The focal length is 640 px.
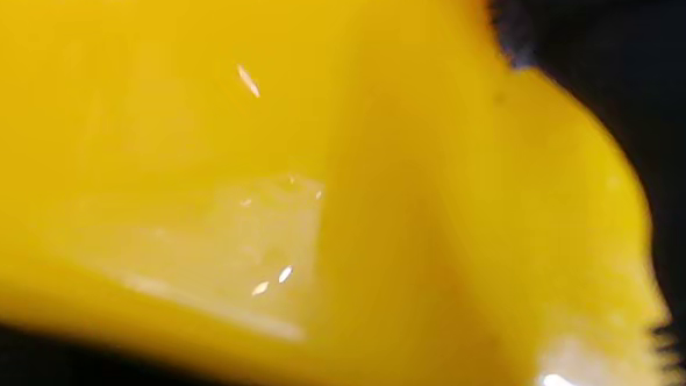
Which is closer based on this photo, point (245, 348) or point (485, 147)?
point (245, 348)

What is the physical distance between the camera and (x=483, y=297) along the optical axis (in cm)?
8.4

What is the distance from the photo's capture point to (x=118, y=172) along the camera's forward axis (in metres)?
0.060

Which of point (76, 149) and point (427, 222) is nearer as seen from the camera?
point (76, 149)

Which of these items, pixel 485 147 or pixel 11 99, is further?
pixel 485 147

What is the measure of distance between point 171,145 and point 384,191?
0.088 feet

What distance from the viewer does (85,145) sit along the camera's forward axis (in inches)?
2.32

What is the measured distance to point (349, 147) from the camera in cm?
7.6

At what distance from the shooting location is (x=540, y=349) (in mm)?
88

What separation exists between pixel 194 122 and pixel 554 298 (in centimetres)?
5.5

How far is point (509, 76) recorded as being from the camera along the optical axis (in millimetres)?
92

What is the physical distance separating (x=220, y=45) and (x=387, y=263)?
3.2 cm

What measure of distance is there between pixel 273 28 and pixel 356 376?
40 millimetres

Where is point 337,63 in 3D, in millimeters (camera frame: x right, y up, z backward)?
(-1, 15, -77)

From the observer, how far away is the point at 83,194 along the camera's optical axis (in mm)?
58

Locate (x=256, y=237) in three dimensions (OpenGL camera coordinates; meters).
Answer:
(-0.010, -0.005, -0.068)

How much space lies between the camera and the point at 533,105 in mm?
94

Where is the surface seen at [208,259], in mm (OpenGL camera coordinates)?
(-14, -7, -65)

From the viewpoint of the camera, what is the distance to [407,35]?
0.271 feet
